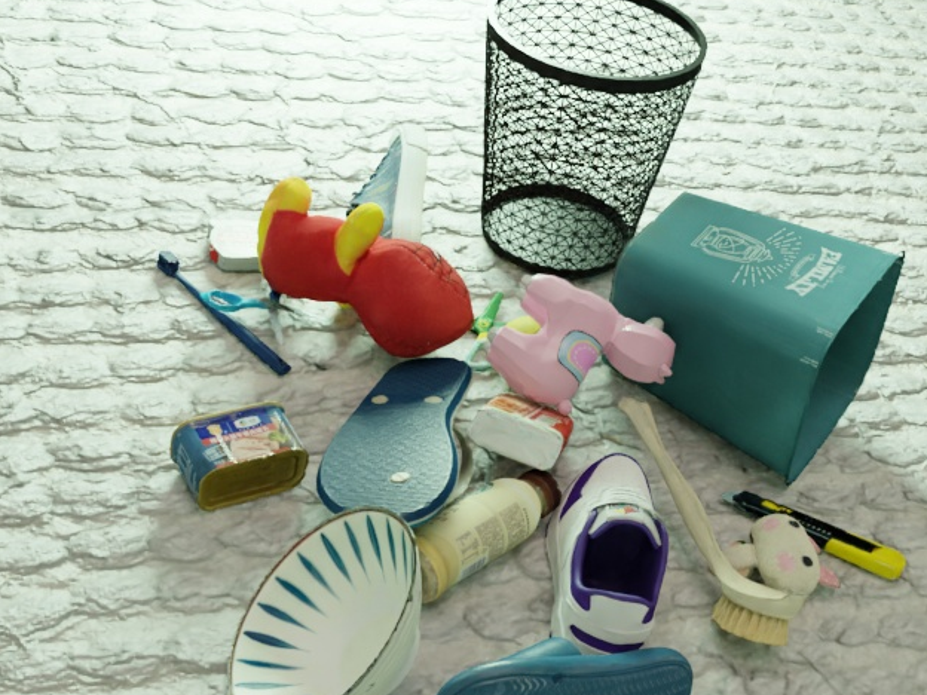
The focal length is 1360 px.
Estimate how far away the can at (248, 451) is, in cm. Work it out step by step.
Opposite edges: (179, 471), (300, 442)
Physical span parallel to the image plane ≈ 10.2 cm
Apparent span = √((300 − 179)² + (471 − 442)²) = 124 px
Depth = focal length × physical span ÷ apparent span = 1360 × 10.2 ÷ 124 = 111.9 cm
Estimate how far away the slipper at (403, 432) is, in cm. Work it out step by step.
Opposite edges: (410, 359), (410, 525)
Physical span parallel to the image plane ≈ 14.0 cm
Apparent span = 525 − 359 = 166 px
Depth = focal length × physical span ÷ apparent span = 1360 × 14.0 ÷ 166 = 114.7 cm
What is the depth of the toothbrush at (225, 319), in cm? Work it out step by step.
Opposite edges: (161, 252), (290, 368)
Physical span parallel to the image plane ≈ 16.1 cm
Apparent span = √((290 − 161)² + (368 − 252)²) = 173 px
Depth = focal length × physical span ÷ apparent span = 1360 × 16.1 ÷ 173 = 126.6 cm
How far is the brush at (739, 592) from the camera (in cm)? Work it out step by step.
Opposite edges: (619, 402), (820, 570)
Physical span parallel to the image plane ≈ 22.3 cm
Apparent span = √((820 − 619)² + (570 − 402)²) = 262 px
Depth = focal length × physical span ÷ apparent span = 1360 × 22.3 ÷ 262 = 115.8 cm
